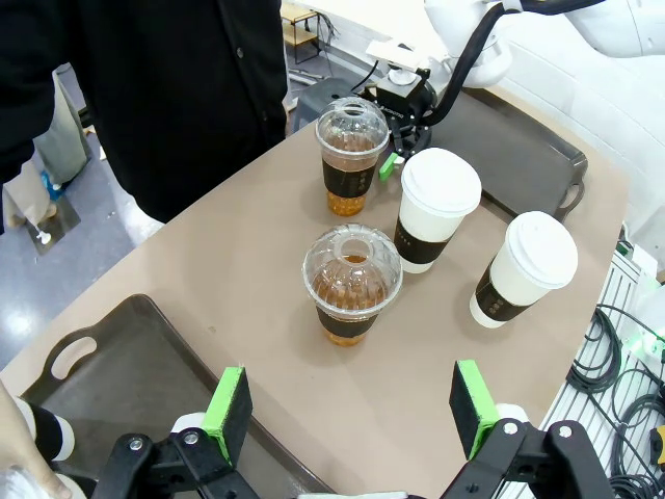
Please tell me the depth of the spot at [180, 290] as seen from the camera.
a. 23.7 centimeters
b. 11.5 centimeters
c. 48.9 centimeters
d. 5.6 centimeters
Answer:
c
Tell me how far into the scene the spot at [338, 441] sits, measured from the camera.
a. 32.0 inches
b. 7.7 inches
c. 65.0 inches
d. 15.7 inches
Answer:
d
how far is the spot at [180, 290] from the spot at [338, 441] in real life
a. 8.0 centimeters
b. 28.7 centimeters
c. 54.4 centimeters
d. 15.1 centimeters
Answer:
b
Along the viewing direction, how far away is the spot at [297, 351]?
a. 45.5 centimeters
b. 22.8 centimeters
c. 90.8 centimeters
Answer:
a
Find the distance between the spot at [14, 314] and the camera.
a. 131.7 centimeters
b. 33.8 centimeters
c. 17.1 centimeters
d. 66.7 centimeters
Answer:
a
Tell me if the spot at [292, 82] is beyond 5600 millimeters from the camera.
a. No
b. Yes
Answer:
a
